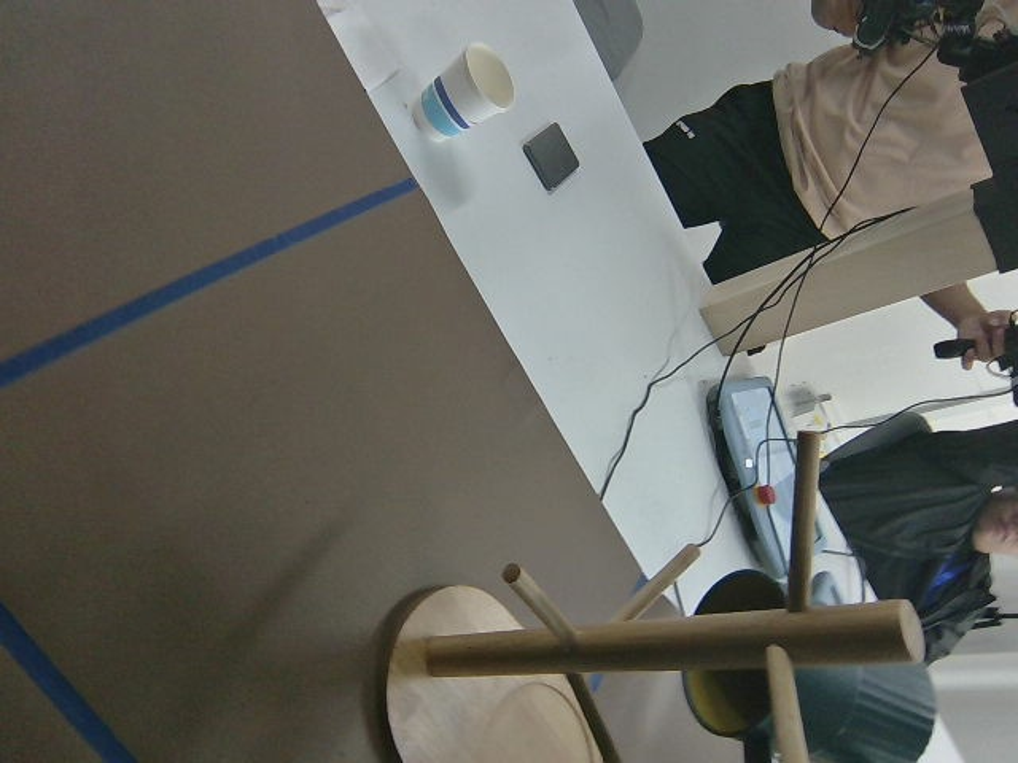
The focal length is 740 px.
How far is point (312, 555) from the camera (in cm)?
43.0
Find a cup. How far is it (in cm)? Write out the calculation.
Pixel: (471, 91)
Opposite edges: (428, 135), (502, 63)
Size in the image = sqrt((502 - 428)^2 + (135 - 63)^2) = 103 px
Actual size ≈ 10.7 cm
Distance = focal length * actual size / size in the image = 740 * 10.7 / 103 = 76.9 cm
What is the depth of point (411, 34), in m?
0.818
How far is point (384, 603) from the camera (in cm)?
45.8
